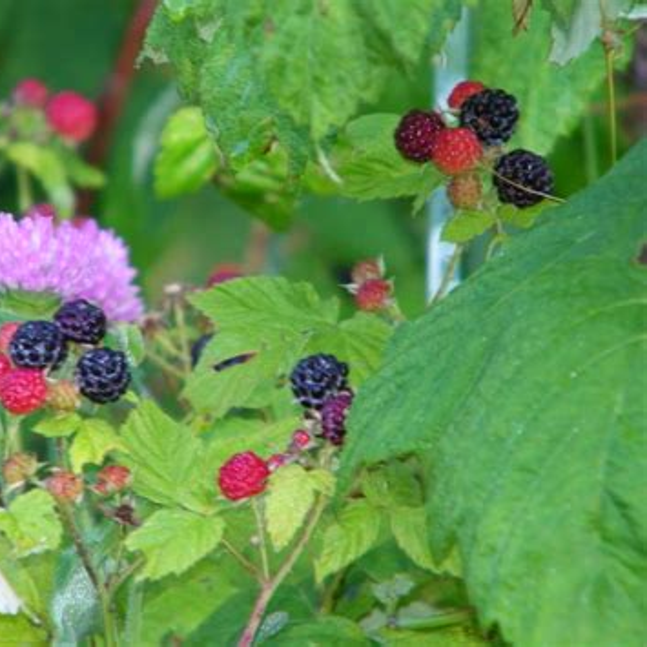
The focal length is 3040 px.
Tell me how far into the scene pixel (79, 350) sits, measured from the camera.
63.7 cm
Tell me how far into the scene the berry cluster seen at (50, 356) sits, measured from the camera.
62.0 cm
Tell me how far into the scene the pink thistle flower seen at (57, 261) sits, measured from the camera.
65.7 cm
Tell me how far into the scene the red raspberry seen at (456, 150) sits, measured from the camera.
64.6 cm
Tell me how far into the scene the blackberry seen at (522, 177) sits, measured from the camera.
64.9 cm
Tell me how far into the scene pixel (84, 369) sits, measured from the camera.
62.0 cm
Range to pixel (389, 480)?
63.6 cm
